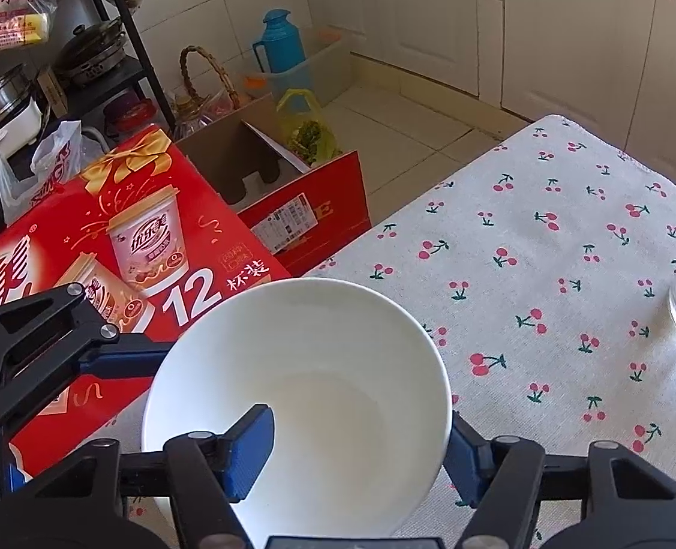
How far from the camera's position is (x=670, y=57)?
0.629m

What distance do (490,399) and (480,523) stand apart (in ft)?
0.452

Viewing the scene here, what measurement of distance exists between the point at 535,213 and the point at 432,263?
0.254ft

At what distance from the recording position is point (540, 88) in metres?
0.972

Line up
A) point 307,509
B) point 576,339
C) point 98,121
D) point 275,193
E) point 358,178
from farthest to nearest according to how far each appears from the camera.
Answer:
point 98,121 → point 358,178 → point 275,193 → point 576,339 → point 307,509

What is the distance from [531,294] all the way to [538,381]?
0.164ft

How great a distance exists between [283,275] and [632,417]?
222 millimetres

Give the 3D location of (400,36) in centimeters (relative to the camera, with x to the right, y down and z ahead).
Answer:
(18.9, -75.0, 125.6)

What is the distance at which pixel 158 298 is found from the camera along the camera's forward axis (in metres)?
0.300

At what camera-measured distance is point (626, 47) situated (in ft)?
2.308

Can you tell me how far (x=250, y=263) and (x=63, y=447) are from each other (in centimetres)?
18.1

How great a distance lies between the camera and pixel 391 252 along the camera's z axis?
251mm

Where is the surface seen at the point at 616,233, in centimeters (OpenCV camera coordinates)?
(16.9, -2.9, 23.4)

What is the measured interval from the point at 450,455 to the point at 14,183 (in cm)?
109.0

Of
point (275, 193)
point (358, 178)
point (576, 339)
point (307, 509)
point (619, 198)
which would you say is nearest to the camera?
point (307, 509)

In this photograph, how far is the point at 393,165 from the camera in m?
1.216

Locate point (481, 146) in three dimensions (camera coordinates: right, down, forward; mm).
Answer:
(405, -372, 1202)

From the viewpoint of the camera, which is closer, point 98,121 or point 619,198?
point 619,198

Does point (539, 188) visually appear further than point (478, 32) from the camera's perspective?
No

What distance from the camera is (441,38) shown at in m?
1.132

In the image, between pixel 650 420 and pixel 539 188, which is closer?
pixel 650 420

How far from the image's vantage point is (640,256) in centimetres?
22.1

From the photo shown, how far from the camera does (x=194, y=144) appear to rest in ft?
2.633
